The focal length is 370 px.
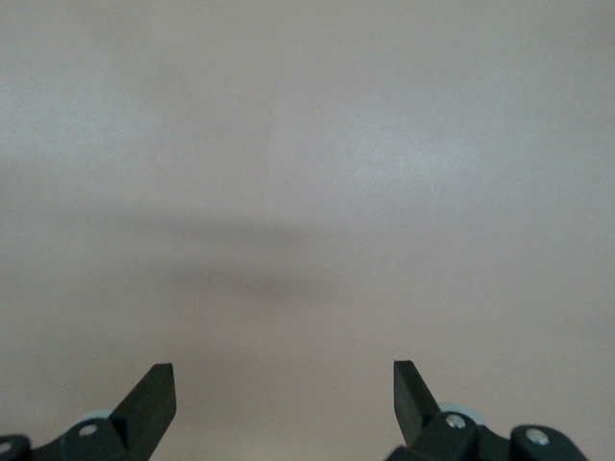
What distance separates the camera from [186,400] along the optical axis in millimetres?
634

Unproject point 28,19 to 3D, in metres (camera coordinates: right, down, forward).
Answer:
(-0.439, -0.331, 0.576)

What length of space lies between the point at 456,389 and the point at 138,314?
53.8 centimetres

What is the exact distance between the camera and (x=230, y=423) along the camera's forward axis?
0.633 metres

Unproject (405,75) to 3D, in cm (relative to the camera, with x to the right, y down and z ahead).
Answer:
(14.1, -23.0, 54.4)

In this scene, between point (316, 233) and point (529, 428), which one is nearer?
point (529, 428)

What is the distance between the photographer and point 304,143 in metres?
0.567

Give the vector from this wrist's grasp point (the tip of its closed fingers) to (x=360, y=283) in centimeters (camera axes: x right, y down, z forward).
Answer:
(9.1, 2.2, 42.3)

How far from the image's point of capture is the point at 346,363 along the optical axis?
605 mm

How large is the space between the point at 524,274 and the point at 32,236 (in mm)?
800

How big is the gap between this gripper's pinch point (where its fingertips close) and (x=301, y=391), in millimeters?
497

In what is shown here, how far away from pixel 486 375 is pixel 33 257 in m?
0.776

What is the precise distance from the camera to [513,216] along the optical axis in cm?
55.7

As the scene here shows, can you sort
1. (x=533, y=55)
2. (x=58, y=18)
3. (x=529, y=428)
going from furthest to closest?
(x=58, y=18) → (x=533, y=55) → (x=529, y=428)

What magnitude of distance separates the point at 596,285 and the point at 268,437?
1.896 ft

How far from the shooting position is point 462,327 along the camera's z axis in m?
0.583

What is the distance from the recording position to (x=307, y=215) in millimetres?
582

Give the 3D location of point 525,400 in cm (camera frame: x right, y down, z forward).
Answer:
(34.5, 26.9, 59.0)

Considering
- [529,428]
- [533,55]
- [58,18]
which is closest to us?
[529,428]

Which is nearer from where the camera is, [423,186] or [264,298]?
[423,186]

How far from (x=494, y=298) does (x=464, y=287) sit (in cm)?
4.9

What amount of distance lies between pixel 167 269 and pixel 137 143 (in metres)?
0.207

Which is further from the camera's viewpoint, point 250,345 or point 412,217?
point 250,345

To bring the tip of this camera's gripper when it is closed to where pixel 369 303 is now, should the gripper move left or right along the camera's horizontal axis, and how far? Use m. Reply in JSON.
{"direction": "right", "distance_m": 0.105}

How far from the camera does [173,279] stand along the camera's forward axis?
0.611 metres

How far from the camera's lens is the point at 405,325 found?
1.934 feet

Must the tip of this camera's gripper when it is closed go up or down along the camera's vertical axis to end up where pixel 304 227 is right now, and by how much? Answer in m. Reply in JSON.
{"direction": "up", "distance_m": 0.067}
